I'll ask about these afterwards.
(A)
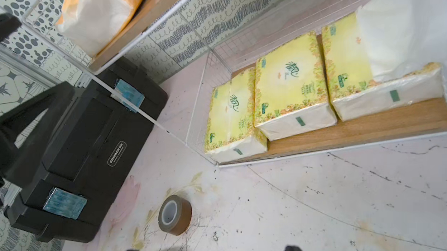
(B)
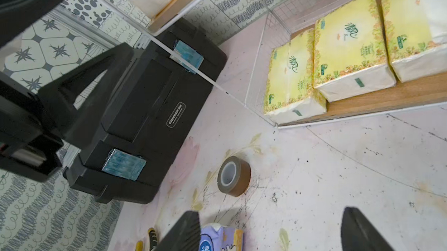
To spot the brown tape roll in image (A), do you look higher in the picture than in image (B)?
no
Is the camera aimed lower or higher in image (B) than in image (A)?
lower
